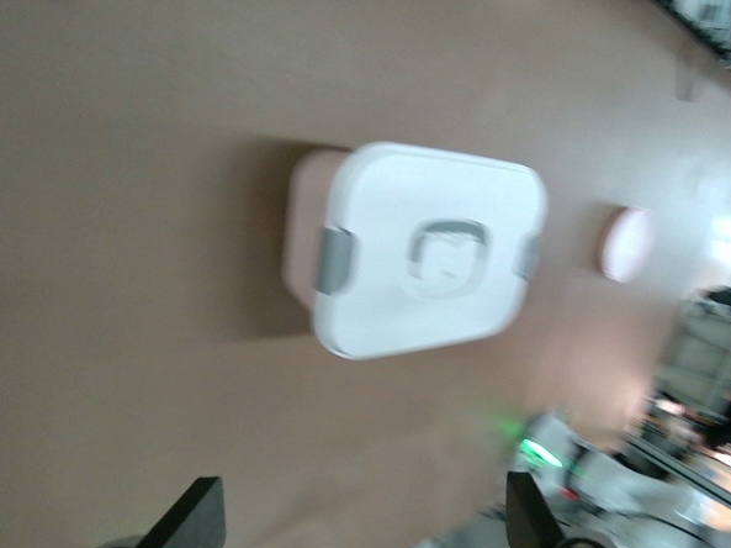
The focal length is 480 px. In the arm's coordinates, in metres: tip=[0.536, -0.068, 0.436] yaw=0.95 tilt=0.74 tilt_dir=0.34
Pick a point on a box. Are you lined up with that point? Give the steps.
Box: pixel (419, 247)
Where the gripper would land if lowered straight down: (124, 203)
Gap right in the picture ≈ 0.260 m
Gap up in the picture ≈ -0.066 m
Picture right, in the arm's axes = (cos(yaw), sin(yaw)) = (cos(0.95), sin(0.95)) = (0.582, 0.813)
Picture up, in the arm's axes = (-sin(yaw), cos(yaw)) = (-0.813, 0.582)
Move = gap right × picture right + gap up × picture up = 0.260 × (0.582, 0.813) + (-0.066) × (-0.813, 0.582) = (0.205, 0.173) m
New position = tip + move = (0.536, -0.068) + (0.205, 0.173) = (0.741, 0.105) m
Distance to move = √(0.205² + 0.173²) = 0.268 m
Lined up (within 0.02 m)? 0.268 ≥ 0.02, so no
